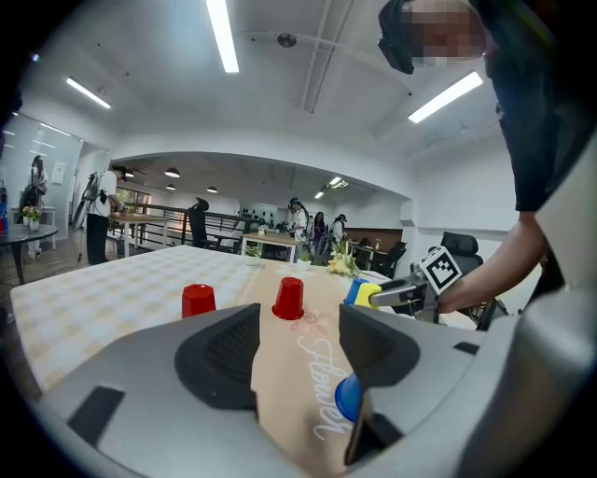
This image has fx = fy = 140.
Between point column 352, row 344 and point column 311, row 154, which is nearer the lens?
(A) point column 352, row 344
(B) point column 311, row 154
A
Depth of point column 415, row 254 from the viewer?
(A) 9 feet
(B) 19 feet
A
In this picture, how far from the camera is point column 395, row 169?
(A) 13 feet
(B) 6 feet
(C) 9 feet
C
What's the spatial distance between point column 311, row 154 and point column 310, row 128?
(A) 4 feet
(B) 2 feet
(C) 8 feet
B
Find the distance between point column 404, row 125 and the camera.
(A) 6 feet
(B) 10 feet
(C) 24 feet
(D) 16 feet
A
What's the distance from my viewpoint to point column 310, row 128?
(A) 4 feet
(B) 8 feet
B
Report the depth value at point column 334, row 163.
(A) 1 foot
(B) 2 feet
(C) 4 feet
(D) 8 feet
D
